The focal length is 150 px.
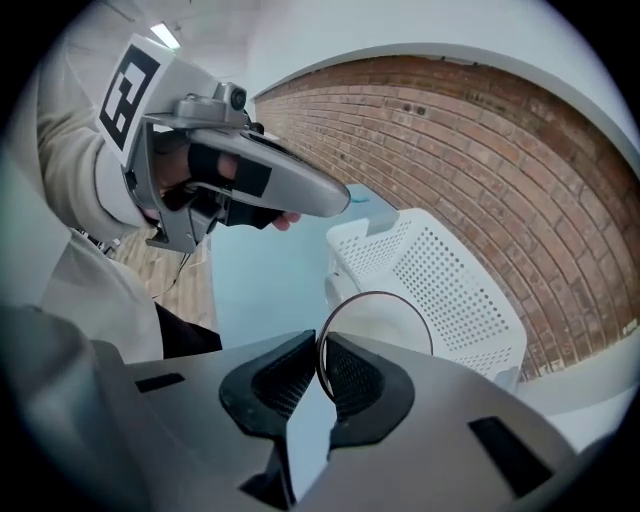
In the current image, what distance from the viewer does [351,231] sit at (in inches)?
9.34

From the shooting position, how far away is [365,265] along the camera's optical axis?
346 millimetres

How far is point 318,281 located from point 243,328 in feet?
0.723

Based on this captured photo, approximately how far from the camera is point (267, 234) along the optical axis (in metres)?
0.489

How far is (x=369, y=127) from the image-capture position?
0.608m

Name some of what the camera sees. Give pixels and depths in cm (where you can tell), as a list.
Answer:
- basket (451, 290): 26.6 cm
- cup (385, 325)

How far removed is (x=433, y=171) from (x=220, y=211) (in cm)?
67.9

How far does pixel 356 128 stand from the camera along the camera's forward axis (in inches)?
26.72

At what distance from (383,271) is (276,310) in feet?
1.012

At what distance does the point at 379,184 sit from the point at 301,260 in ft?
1.952

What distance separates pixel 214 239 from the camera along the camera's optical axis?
454 mm

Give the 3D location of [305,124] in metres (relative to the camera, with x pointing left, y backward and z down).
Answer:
(0.142, -1.083, -1.183)

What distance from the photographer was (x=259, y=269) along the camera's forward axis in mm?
406

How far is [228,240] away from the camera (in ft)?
1.502

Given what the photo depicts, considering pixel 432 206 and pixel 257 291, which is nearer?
pixel 257 291

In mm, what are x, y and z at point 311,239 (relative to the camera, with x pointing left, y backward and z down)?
(33, -494, -58)

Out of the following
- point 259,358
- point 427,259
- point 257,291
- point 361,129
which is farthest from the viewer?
point 361,129

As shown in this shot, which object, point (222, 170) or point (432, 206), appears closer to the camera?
point (222, 170)
